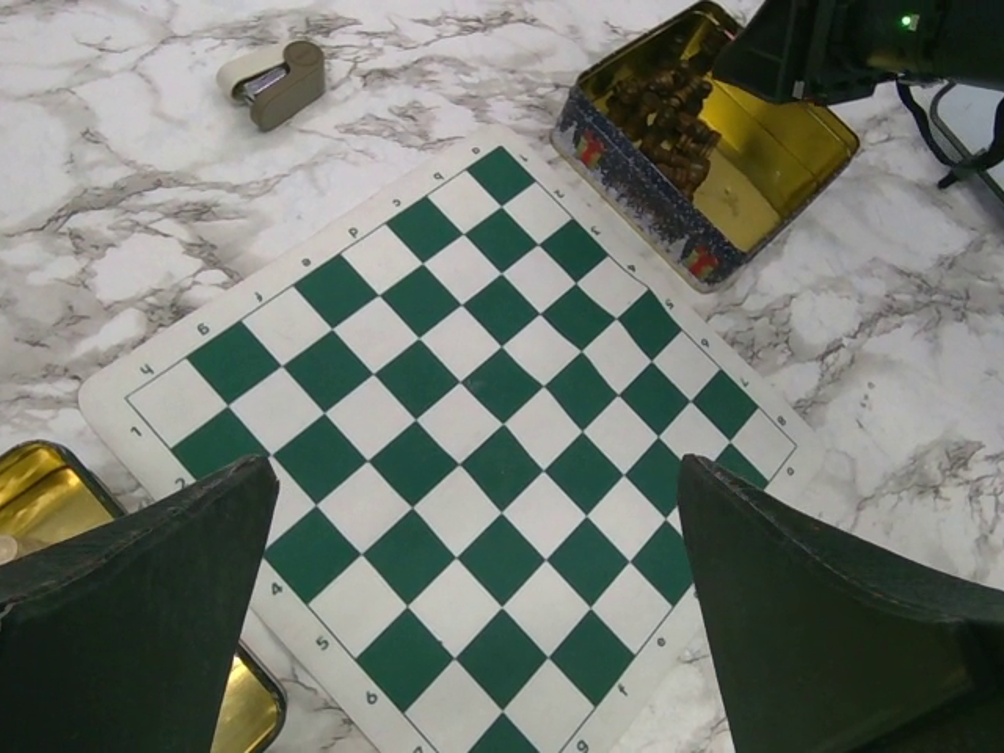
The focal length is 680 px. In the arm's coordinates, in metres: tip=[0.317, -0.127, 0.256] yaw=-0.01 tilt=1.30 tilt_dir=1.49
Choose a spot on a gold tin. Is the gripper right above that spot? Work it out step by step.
Gold tin: at (32, 498)
Spot straight below the gripper: (380, 596)
Offset right in the image ≈ -0.173 m
Offset up in the image ≈ 0.041 m
Image right, in the arm's axes = (cos(yaw), sin(yaw)) = (cos(-0.01), sin(-0.01)) = (1.000, -0.010)
Image up, in the arm's axes = (-sin(yaw), cos(yaw)) = (0.010, 1.000)
Move = offset right * image right + offset up * image up = -0.173 * (1.000, -0.010) + 0.041 * (0.010, 1.000) = (-0.173, 0.043) m
Goal = tip + move = (0.317, -0.127) + (-0.173, 0.043) = (0.144, -0.084) m
Distance to move = sqrt((-0.173)^2 + 0.043^2) = 0.178 m
Lined up (within 0.02 m)? 0.178 >= 0.02, so no
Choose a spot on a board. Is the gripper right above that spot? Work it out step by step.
Board: at (474, 388)
Spot straight below the gripper: (380, 596)
Offset right in the image ≈ 0.049 m
Offset up in the image ≈ 0.122 m
Image right, in the arm's axes = (cos(yaw), sin(yaw)) = (cos(-0.01), sin(-0.01)) = (1.000, -0.010)
Image up, in the arm's axes = (-sin(yaw), cos(yaw)) = (0.010, 1.000)
Move = offset right * image right + offset up * image up = 0.049 * (1.000, -0.010) + 0.122 * (0.010, 1.000) = (0.050, 0.122) m
Goal = tip + move = (0.317, -0.127) + (0.050, 0.122) = (0.367, -0.005) m
Distance to move = sqrt(0.050^2 + 0.122^2) = 0.132 m
Lined up (within 0.02 m)? 0.132 >= 0.02, so no
